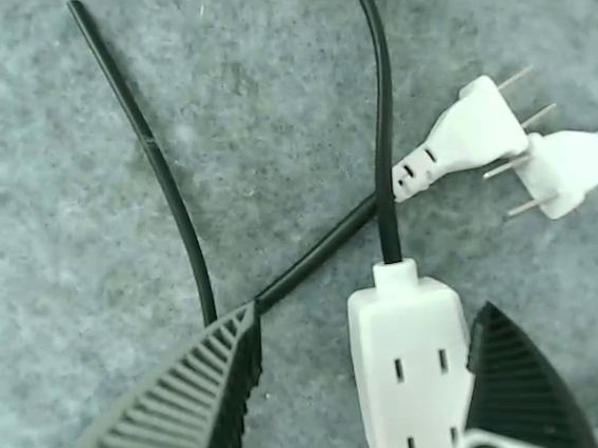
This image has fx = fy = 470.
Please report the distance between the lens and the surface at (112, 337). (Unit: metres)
0.137 metres from the camera.

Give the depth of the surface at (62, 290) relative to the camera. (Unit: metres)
It's 0.136 metres away.

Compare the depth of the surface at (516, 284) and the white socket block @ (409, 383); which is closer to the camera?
The white socket block @ (409, 383), it seems.

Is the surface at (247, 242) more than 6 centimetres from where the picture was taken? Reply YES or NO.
YES

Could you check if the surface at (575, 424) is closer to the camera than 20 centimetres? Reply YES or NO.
YES

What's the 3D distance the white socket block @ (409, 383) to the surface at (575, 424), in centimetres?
I'd say 4.8 centimetres.

